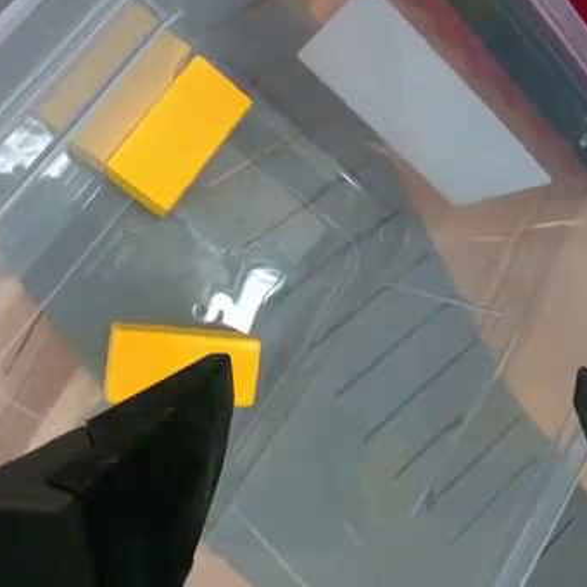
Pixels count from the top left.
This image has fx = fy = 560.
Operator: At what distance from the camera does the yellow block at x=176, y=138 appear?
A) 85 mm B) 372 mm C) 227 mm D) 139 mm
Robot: C
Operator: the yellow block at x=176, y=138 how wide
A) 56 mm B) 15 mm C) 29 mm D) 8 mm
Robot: C
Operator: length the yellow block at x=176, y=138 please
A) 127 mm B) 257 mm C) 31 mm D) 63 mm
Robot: D
